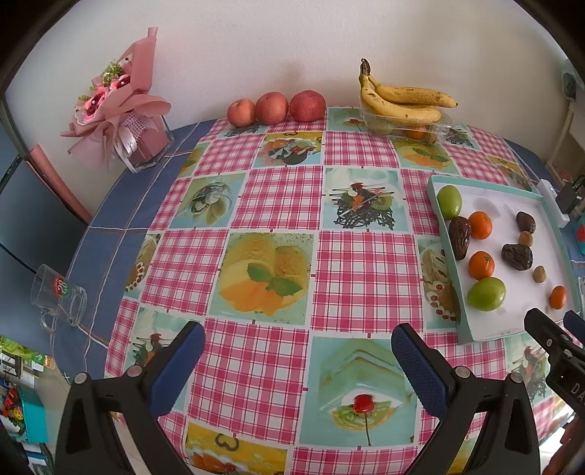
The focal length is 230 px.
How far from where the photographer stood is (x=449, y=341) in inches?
7.47

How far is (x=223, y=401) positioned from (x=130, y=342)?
165mm

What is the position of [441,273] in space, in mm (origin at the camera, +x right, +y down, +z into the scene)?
(174, 20, 228)

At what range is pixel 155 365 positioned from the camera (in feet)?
0.212

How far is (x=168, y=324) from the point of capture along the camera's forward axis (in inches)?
9.57

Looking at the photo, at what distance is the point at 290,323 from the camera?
228 mm

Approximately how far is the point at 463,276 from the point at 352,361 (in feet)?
0.548

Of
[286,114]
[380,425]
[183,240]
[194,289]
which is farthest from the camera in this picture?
[286,114]

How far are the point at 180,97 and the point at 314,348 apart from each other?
0.682 m

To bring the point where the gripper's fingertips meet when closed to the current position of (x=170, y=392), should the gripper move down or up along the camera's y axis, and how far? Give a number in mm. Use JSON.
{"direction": "down", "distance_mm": 17}

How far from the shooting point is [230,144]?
1.336 feet

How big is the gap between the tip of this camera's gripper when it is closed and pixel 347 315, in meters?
0.111

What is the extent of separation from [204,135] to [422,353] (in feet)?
1.944

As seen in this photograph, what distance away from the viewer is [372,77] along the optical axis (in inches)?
12.02

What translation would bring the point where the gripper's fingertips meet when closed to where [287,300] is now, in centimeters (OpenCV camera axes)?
(-1.0, 1.3, 11.0)

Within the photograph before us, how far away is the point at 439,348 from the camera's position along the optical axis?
189 mm

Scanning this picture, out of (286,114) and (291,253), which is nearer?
(291,253)

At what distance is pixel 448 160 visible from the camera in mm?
311

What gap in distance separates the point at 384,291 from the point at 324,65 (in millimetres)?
488

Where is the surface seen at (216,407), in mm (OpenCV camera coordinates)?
(-84, 159, 186)

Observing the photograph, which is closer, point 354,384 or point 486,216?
point 354,384

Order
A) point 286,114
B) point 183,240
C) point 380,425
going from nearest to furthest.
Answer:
point 380,425 < point 183,240 < point 286,114

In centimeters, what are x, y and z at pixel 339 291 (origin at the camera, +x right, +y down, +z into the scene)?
(4.6, 3.8, 23.8)

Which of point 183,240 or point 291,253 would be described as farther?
point 183,240

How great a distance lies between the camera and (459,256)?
8.64 inches

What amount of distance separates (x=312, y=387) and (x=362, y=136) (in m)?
0.417

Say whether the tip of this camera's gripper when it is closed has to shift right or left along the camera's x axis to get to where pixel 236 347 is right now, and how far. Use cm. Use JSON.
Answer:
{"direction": "left", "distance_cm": 6.4}
